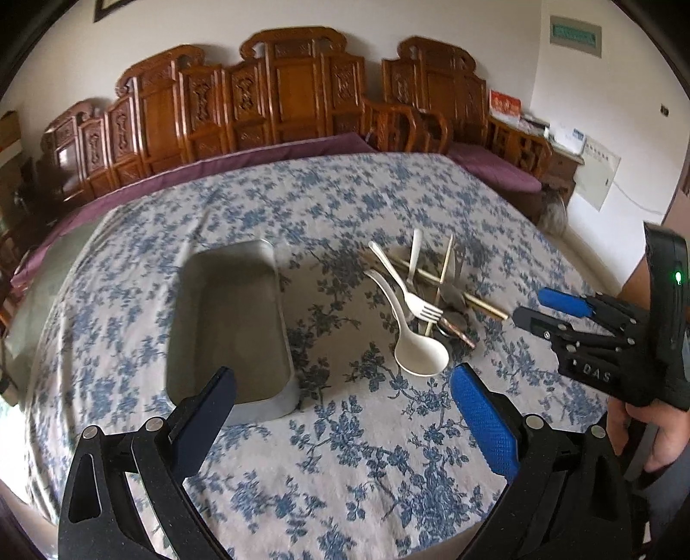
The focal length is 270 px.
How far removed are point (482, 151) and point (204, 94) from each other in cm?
148.7

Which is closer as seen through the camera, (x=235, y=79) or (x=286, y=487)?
(x=286, y=487)

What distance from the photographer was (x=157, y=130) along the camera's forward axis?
2.928ft

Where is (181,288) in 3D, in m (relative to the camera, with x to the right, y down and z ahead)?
(-0.193, -0.005, 0.273)

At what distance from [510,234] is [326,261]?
0.374m

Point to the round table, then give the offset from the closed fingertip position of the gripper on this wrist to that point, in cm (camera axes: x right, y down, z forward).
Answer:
[345,474], offset (0.1, 12.5, 6.4)

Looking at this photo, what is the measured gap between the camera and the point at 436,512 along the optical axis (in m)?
0.165

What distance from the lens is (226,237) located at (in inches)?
16.37

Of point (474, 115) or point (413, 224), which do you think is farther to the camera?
point (474, 115)

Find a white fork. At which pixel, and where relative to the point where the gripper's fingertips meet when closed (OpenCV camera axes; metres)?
(414, 297), offset (0.080, -0.029, 0.165)

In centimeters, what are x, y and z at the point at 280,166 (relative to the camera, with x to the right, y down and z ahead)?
(-17.0, -33.3, 62.6)

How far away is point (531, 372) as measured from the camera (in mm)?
256

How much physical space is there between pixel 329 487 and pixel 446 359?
169 millimetres

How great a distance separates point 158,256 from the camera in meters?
0.386

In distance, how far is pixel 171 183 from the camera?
881 millimetres

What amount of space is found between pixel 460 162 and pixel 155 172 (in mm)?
1474

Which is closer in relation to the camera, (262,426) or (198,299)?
(262,426)

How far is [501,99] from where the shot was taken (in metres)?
1.153

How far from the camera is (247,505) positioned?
0.166 m

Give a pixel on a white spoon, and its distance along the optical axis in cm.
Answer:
(414, 349), 27.8 cm

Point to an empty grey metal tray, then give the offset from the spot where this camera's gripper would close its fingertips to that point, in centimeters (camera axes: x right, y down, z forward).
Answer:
(233, 319), offset (-13.6, -0.3, 17.4)
